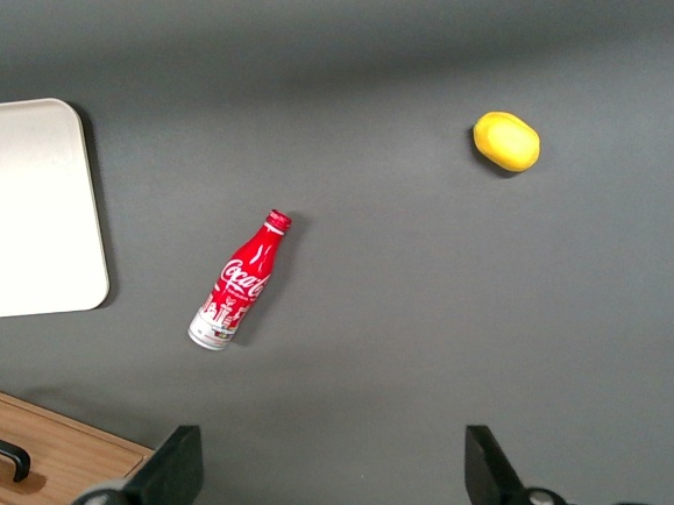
(1) Suppose the handle is centered in the frame; which way should the camera turn to center the red Coca-Cola bottle at (241, 282) instead, right or left?
Solution: Right
(2) If you faced the camera, which of your ears, right or left, would be nearer to the handle?
Solution: Right
(3) Turn the image a quarter turn anticlockwise: which of the red Coca-Cola bottle at (241, 282) or the handle is then nearer the right-hand edge?
Solution: The handle
